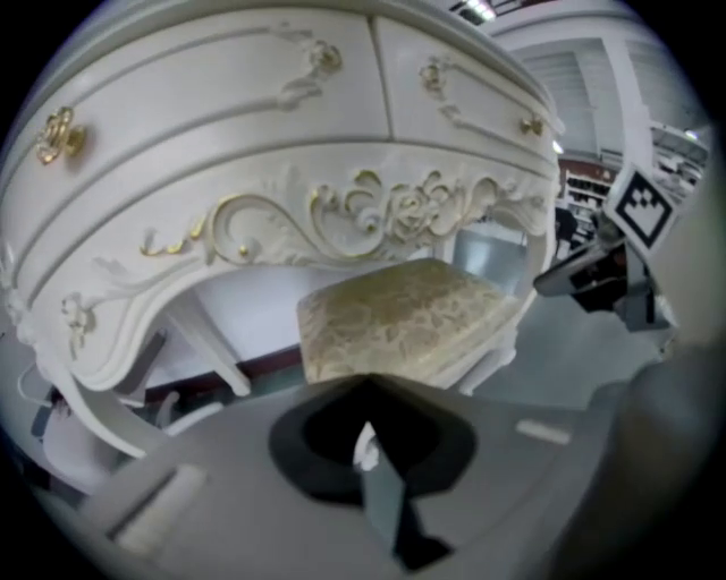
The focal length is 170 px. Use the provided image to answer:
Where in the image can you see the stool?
(397,318)

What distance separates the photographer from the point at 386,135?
0.088m

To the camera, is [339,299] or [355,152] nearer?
[355,152]

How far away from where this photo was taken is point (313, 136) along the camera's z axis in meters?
0.074

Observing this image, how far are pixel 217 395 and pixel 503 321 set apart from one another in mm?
939

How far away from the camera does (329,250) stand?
4.07 inches

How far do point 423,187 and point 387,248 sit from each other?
5.3 centimetres

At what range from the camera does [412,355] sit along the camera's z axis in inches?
6.61

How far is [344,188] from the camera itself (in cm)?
9.1

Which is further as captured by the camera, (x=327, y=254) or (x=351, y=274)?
(x=351, y=274)

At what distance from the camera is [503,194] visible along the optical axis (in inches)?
5.64

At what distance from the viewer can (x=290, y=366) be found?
25.58 inches

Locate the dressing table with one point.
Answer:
[228, 137]

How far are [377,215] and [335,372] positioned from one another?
15.1 centimetres

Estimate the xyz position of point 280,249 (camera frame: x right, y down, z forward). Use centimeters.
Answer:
(-4.7, -2.4, 9.0)

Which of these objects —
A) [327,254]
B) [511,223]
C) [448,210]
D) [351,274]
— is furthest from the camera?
[351,274]

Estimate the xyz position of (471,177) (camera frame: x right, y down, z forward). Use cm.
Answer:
(9.7, -10.4, 12.3)

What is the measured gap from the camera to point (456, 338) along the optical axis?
0.178 metres

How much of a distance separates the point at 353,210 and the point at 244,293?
0.529m
